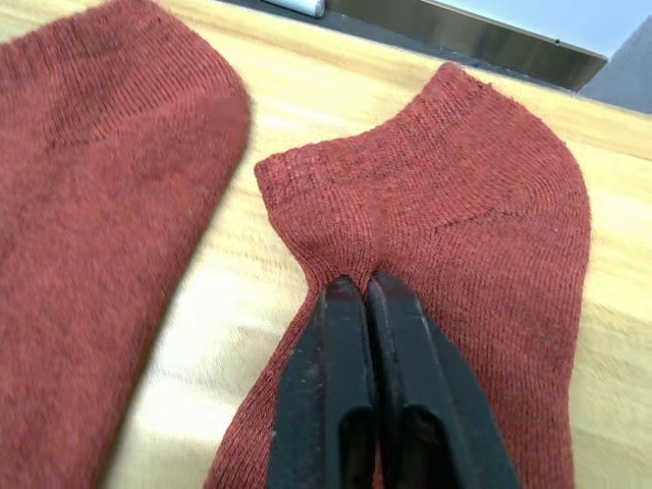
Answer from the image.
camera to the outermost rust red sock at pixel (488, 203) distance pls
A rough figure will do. 115 mm
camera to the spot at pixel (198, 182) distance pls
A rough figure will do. 117 mm
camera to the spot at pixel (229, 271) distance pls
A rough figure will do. 113 mm
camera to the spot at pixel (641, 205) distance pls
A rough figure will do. 129 mm
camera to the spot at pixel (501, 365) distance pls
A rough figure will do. 94 mm
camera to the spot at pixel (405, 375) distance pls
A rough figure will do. 63 mm
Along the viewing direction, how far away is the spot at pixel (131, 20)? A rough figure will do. 129 mm
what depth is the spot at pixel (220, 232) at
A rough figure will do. 116 mm
